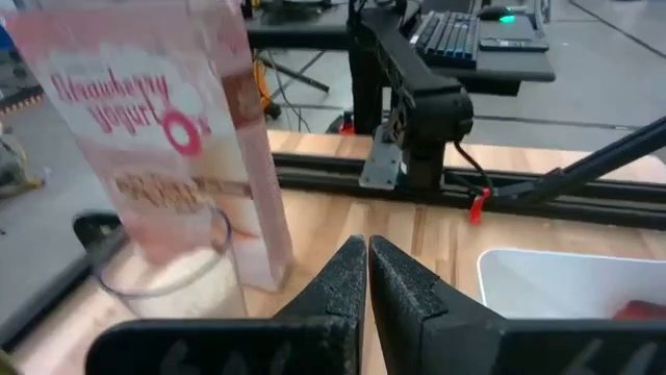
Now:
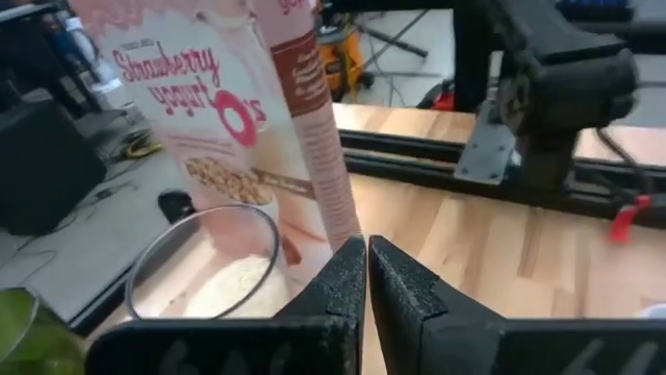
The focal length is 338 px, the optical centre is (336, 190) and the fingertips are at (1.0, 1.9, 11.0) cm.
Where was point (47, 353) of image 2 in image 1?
out of view
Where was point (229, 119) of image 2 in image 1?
[174, 134]
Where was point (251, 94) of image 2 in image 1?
[199, 112]
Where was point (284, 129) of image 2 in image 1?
[228, 141]
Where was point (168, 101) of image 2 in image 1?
[108, 120]
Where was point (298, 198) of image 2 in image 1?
[235, 201]
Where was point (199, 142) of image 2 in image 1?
[136, 157]
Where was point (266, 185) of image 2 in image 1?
[205, 192]
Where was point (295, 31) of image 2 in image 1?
[240, 64]
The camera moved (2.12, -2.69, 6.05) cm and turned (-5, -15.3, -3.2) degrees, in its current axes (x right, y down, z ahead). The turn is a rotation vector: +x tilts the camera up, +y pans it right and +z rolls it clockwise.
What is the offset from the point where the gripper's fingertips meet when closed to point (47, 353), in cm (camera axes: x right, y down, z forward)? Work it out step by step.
Match in image 1: out of view, so can't triangulate
Estimated depth ≈ 22.6 cm
Right of the camera ≈ -19.6 cm
Down from the camera ≈ 11.0 cm
Offset = (right, down, depth) - fingertips = (-19.6, 11.0, 22.6) - (1.0, 1.9, 11.0) = (-20.6, 9.1, 11.6) cm
If I closed now, would that point be between the fingertips? no
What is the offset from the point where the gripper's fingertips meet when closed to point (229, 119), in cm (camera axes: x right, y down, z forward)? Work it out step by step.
Match in image 1: (174, 134)
Lens distortion: small
With the camera's turn undone = (174, 134) rotated by (5, 15.3, 3.2) degrees = (276, 103)
Shift in x = 276 - 229 = 47 px
Pixels from centre = 276 - 336 = -60 px
Depth = (focal length × move right - pixels from centre × move ahead) / shift = (338 × 2.12 - (-60) × 6.05) / 47 = (716.56 - (-363)) / 47 = 1079.56 / 47 = 23.0 cm
Right of the camera = (x - centre x) × depth / focal length = (229 - 336) × 23.0 / 338 = -7.3 cm
Down from the camera = (y - centre y) × depth / focal length = (119 - 190) × 23.0 / 338 = -4.8 cm
Offset = (right, down, depth) - fingertips = (-7.3, -4.8, 23.0) - (1.0, 1.9, 11.0) = (-8.3, -6.7, 12.0) cm
If I closed now, would that point be between the fingertips? no
